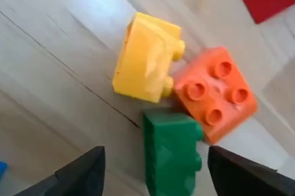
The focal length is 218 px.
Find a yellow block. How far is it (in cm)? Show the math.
Location: (146, 57)
Endpoints: (138, 98), (161, 19)
Size in the image = √((161 − 138)² + (98 − 19)²) = 82 px
Actual size ≈ 3.2 cm
Depth = focal length × actual size / size in the image = 218 × 3.2 / 82 = 8.5 cm
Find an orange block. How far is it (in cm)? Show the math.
Location: (215, 91)
Endpoints: (188, 112), (241, 75)
Size in the image = √((241 − 188)² + (112 − 75)²) = 65 px
Actual size ≈ 3.3 cm
Depth = focal length × actual size / size in the image = 218 × 3.3 / 65 = 11.1 cm
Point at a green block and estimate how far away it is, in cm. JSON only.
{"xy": [171, 161], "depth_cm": 9.9}
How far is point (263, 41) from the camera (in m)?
0.126
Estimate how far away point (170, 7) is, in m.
0.114
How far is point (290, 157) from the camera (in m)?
0.148
